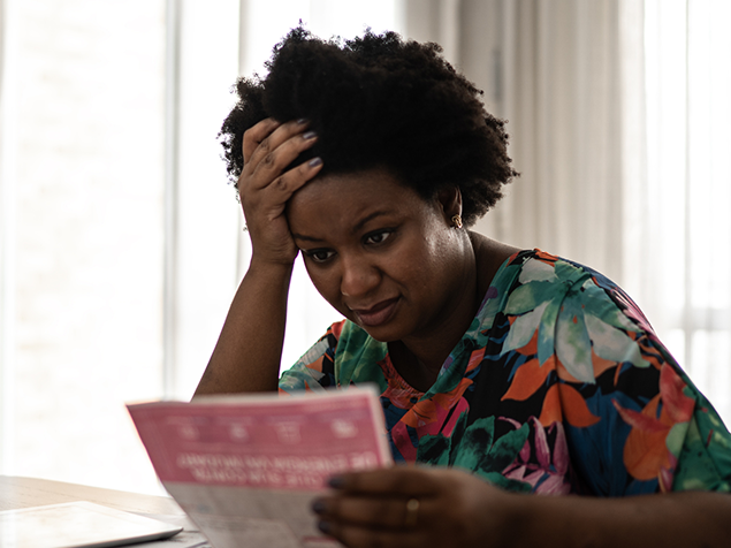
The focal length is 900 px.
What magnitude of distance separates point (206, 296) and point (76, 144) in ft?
3.76

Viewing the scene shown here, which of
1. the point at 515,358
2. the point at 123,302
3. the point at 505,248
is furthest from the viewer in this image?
the point at 123,302

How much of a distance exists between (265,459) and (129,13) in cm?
321

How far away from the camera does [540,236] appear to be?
235 centimetres

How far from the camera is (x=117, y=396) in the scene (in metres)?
3.48

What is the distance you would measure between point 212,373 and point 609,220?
1.30m

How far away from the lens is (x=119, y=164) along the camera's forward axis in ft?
11.6

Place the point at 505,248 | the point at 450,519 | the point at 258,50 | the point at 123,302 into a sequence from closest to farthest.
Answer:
the point at 450,519 → the point at 505,248 → the point at 258,50 → the point at 123,302

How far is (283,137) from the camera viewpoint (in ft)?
3.58

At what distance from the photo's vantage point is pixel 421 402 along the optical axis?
3.65ft

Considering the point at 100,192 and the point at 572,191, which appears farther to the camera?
the point at 100,192

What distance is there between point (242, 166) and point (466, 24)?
137 cm

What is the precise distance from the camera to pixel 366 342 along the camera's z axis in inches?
51.3

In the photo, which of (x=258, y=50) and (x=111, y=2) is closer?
(x=258, y=50)

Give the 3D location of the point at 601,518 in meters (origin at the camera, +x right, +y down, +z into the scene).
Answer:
(0.19, 0.20, 0.74)

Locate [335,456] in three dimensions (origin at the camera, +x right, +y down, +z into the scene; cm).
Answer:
(-2, 14, 67)

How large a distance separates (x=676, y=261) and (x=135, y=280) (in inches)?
83.1

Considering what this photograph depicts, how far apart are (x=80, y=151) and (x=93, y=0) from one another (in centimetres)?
62

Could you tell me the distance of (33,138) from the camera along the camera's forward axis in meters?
3.66

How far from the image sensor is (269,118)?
3.74 feet

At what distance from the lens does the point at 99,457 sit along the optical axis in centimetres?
351

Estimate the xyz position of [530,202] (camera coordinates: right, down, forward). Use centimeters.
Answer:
(43, -19, 236)

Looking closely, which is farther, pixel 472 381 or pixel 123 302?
pixel 123 302
